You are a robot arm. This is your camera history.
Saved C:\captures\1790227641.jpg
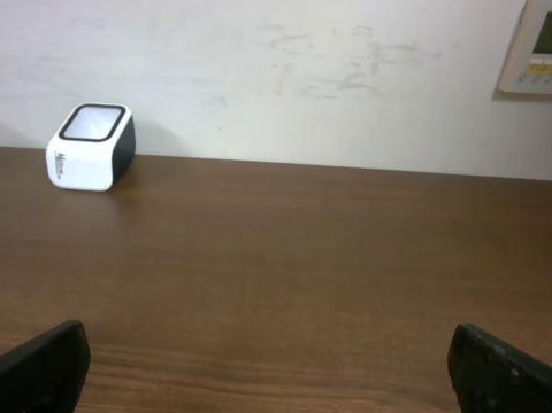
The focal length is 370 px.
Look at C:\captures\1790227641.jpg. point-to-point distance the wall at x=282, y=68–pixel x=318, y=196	20.2 cm
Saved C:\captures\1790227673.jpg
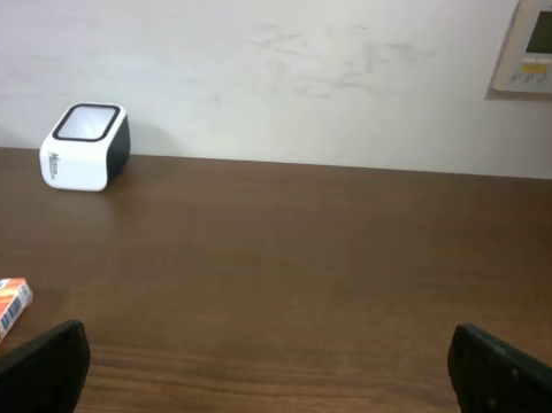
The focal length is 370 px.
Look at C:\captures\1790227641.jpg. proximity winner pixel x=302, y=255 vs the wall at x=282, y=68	pixel x=302, y=255
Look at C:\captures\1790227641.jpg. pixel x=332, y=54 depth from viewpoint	55.4 cm
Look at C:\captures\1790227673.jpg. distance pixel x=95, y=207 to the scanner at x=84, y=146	8.7 cm
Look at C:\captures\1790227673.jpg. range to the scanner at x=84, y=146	48.4 cm
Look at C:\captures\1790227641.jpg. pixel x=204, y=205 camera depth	49.6 cm
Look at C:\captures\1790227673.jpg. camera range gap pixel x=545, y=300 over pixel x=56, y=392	29.3 cm
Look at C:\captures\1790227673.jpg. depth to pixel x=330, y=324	32.5 cm
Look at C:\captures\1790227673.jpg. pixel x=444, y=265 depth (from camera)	41.4 cm
